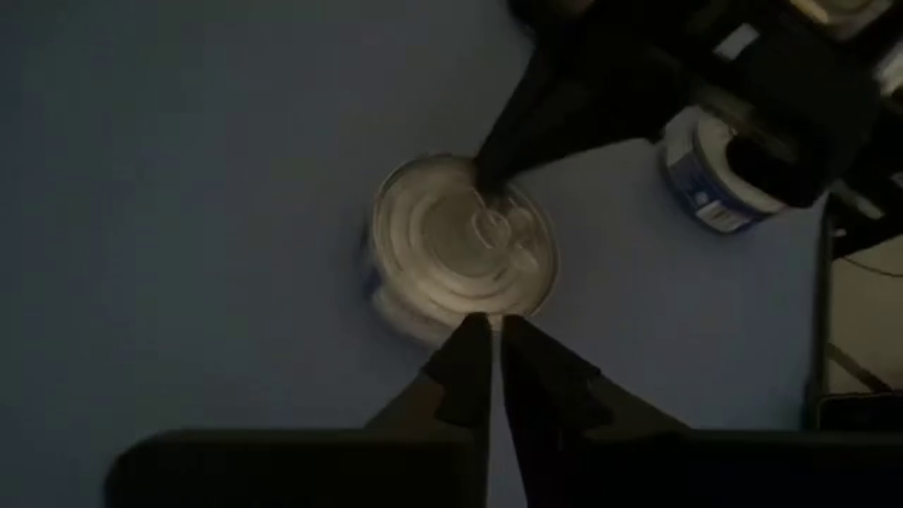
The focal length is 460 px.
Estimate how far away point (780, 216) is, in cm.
35.3
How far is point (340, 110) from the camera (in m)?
0.247
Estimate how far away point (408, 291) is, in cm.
17.7
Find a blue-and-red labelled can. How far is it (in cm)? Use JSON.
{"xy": [459, 254], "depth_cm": 19.1}
